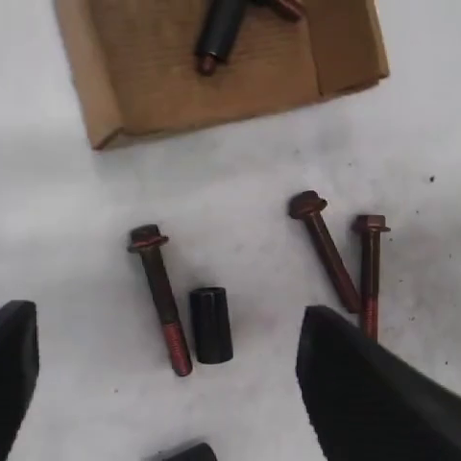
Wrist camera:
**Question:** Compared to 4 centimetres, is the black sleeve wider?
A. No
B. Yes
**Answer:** A

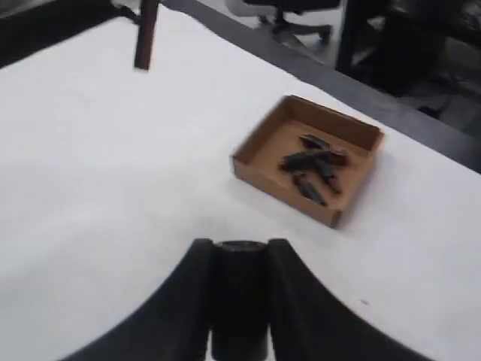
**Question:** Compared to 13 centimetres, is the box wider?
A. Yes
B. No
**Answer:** A

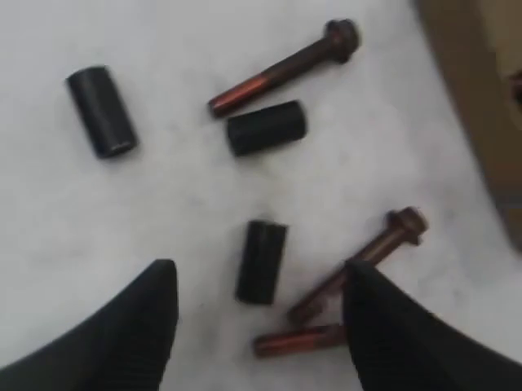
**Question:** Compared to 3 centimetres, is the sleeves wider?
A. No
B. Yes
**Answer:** A

